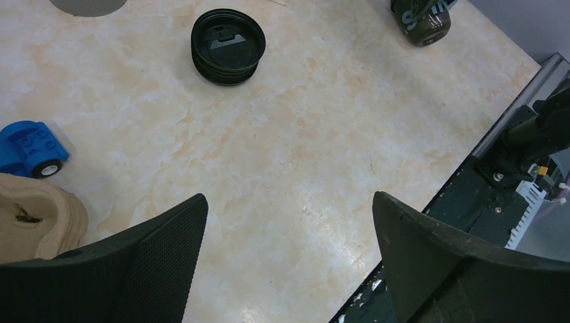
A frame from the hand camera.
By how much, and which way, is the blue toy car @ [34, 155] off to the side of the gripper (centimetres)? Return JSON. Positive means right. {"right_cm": -26}
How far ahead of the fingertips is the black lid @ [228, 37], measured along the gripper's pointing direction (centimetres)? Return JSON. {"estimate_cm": 29}
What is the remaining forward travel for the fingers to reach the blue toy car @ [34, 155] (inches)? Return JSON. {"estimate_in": 5}
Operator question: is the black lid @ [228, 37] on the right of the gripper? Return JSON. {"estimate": false}
